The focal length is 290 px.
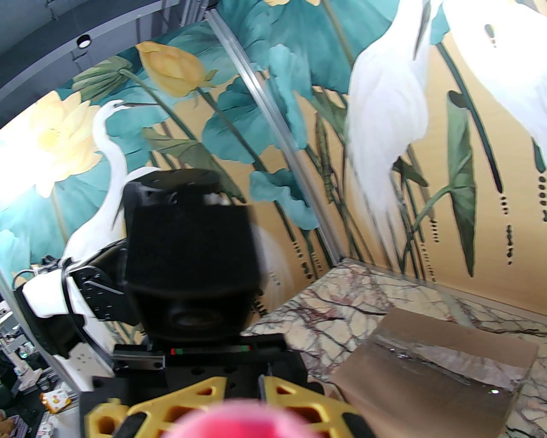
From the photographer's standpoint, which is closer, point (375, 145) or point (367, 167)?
point (375, 145)

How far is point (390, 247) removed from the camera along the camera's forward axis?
2.191 feet

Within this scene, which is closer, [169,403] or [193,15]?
[169,403]

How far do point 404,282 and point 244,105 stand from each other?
0.669 meters

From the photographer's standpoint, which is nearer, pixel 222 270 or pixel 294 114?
pixel 222 270

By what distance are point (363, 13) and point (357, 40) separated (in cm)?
6.2

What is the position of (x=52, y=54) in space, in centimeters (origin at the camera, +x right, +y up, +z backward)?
(-223.6, 193.4, -222.2)

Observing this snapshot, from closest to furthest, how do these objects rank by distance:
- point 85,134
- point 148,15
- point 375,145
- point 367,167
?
point 375,145 → point 367,167 → point 85,134 → point 148,15

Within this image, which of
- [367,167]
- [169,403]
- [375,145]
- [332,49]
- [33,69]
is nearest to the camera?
[169,403]

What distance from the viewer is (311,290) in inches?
32.18

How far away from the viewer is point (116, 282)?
0.200m

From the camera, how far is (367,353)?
29.2cm

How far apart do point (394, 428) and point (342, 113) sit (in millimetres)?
594

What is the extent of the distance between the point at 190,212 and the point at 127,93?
811 mm

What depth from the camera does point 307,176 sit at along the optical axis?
0.867m

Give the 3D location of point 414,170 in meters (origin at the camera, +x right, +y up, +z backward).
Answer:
(0.325, 0.098, -0.476)

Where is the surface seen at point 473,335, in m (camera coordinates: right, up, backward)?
(0.242, -0.121, -0.206)

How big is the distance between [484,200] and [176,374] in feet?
1.628

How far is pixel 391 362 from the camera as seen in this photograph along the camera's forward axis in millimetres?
257

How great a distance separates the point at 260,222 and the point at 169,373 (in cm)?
75.6

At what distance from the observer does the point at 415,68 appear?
34.6 centimetres

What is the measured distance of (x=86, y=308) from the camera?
222 millimetres

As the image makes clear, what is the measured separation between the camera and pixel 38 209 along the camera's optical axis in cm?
68.1
